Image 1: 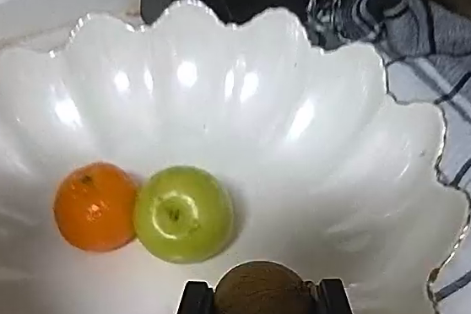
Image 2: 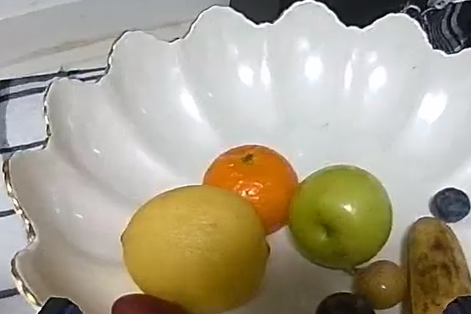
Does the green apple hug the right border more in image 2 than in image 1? yes
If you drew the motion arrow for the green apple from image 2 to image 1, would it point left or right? left
